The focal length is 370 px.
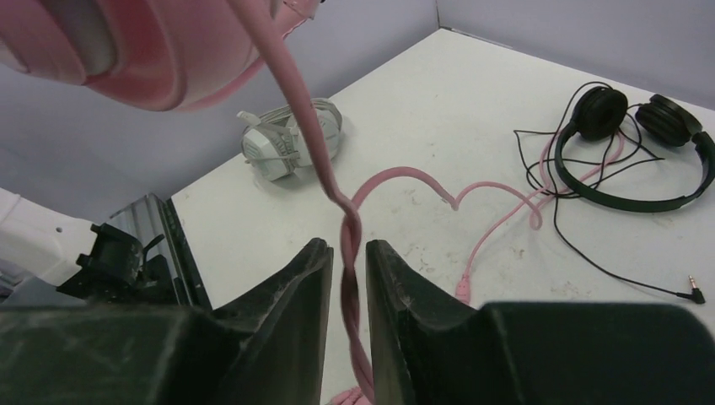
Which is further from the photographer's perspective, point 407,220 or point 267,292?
point 407,220

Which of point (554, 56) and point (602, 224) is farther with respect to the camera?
point (554, 56)

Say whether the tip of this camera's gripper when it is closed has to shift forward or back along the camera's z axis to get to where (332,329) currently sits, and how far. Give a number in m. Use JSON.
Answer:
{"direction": "forward", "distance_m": 0.287}

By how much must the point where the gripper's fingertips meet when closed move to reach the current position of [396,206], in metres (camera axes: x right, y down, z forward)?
(0.064, -0.012, 0.386)

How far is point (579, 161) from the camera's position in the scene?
494mm

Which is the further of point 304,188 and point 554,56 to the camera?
point 554,56

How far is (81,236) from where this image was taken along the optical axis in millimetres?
414

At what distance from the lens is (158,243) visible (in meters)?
0.625

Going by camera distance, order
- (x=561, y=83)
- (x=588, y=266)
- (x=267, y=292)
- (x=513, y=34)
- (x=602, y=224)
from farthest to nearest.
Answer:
(x=513, y=34)
(x=561, y=83)
(x=602, y=224)
(x=588, y=266)
(x=267, y=292)

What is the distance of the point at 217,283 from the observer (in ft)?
1.753

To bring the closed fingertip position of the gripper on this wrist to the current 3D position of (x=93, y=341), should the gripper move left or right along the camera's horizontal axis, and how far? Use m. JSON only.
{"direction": "left", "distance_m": 0.020}

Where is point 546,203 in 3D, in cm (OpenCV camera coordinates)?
(24.6, 0.2, 46.7)

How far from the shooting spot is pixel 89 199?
0.675 m

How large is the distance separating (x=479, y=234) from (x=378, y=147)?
0.246 meters

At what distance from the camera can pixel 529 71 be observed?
25.86 inches

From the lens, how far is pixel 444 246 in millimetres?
468

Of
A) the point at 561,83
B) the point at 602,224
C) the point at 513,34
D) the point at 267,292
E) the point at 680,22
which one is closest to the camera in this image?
the point at 267,292

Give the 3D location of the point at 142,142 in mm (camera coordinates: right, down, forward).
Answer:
(-393, -110, 671)

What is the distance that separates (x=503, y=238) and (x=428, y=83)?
1.279ft

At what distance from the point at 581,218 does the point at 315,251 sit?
42.6 cm

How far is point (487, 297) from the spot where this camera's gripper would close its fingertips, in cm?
31.5

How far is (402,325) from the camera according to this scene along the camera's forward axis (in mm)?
71

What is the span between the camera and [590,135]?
50.0 cm

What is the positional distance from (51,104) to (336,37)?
0.516 meters

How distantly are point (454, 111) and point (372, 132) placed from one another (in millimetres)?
149

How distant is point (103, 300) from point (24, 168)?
338mm

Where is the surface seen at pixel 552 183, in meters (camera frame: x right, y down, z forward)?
(0.264, -0.024, 0.485)
